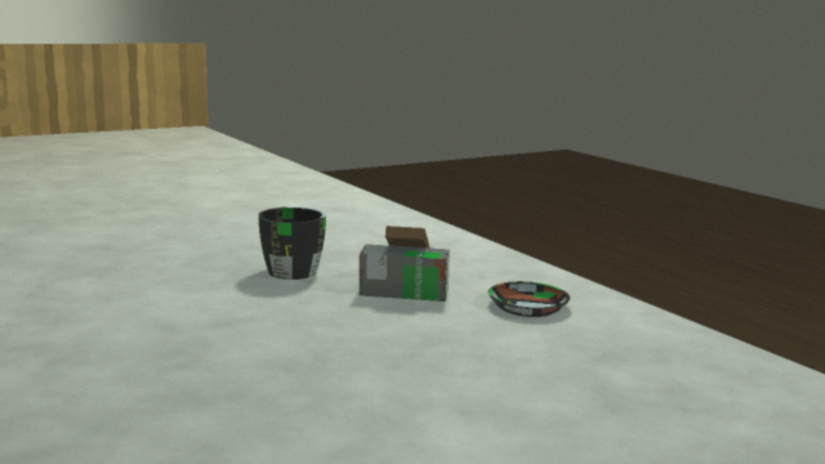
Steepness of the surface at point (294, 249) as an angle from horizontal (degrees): 82 deg
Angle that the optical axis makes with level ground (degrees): 15 deg
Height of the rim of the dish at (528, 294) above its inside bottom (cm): 1.1 cm
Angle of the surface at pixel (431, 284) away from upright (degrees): 0 deg
